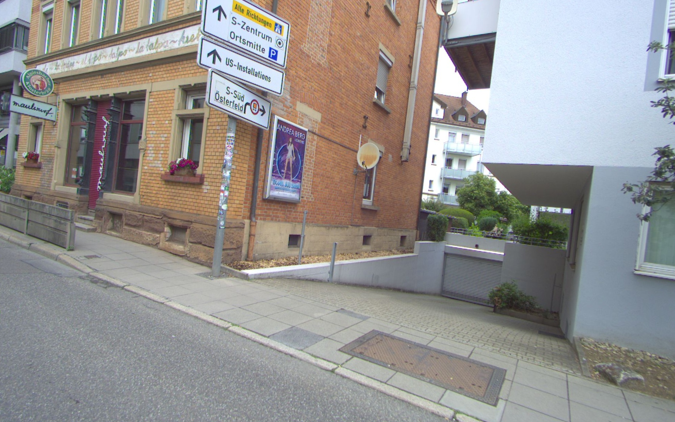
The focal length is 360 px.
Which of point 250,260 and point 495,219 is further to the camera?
point 495,219

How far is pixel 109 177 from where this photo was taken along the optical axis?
33.1 ft

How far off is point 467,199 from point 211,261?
3360 cm

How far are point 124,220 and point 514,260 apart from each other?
1436 centimetres

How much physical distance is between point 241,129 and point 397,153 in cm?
851

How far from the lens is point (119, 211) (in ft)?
30.7

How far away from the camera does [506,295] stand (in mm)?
13460

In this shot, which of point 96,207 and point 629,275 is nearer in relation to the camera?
point 629,275

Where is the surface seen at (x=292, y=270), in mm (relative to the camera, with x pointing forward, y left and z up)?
(8086, 1020, -1284)

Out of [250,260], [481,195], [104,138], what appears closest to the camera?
[250,260]

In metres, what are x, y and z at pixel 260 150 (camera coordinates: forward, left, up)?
(7.99, 1.69, 1.29)

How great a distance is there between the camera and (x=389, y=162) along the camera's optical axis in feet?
46.7

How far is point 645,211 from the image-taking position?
559 cm

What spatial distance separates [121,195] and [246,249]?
4308 mm

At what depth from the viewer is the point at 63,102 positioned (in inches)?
455

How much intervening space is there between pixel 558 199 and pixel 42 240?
1421 centimetres

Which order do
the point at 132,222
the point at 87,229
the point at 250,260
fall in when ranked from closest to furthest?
the point at 250,260, the point at 132,222, the point at 87,229

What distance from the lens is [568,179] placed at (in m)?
7.55

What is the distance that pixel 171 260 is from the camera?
761 cm

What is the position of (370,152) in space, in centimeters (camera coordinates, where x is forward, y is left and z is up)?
(1161, -107, 181)

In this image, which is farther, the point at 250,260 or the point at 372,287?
the point at 372,287

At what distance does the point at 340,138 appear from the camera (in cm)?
1104

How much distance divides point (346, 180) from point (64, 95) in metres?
9.35
